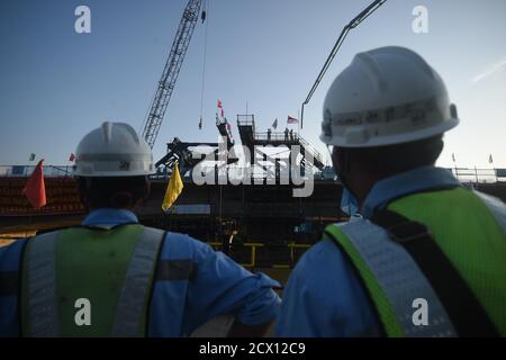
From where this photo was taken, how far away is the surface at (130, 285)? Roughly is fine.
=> Approximately 887 mm.
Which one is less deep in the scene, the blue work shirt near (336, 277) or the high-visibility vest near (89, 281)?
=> The blue work shirt.
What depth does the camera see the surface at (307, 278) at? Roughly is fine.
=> Approximately 632 mm.
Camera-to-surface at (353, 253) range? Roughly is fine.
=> Approximately 623 mm.
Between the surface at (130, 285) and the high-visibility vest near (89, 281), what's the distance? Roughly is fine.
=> Approximately 105 mm.
